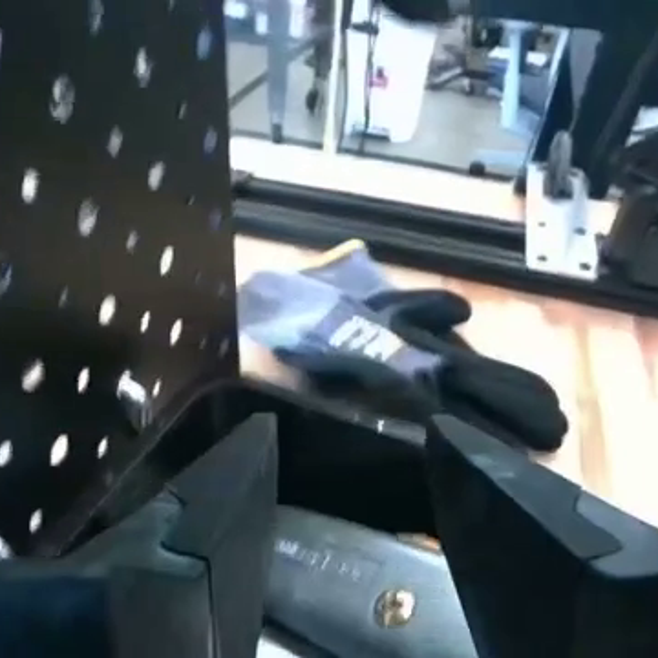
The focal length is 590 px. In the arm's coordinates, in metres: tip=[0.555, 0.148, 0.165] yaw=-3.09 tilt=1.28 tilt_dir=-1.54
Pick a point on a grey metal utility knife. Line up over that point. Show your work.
Grey metal utility knife: at (360, 593)
Spot straight below the gripper: (331, 601)
Error right in the image ~ 0.007 m
Error up in the image ~ 0.002 m
Image right, in the arm's axes = (cos(yaw), sin(yaw)) = (cos(-3.09), sin(-3.09)) = (-0.999, -0.052)
Image up, in the arm's axes = (-sin(yaw), cos(yaw)) = (0.052, -0.999)
Move = error right * image right + error up * image up = 0.007 * (-0.999, -0.052) + 0.002 * (0.052, -0.999) = (-0.007, -0.002) m
Goal = tip + move = (0.555, 0.148) + (-0.007, -0.002) = (0.548, 0.146) m
Distance to move = sqrt((-0.007)**2 + (-0.002)**2) = 0.007 m
Lined up to begin with (within 0.02 m)? 0.007 < 0.02, so yes
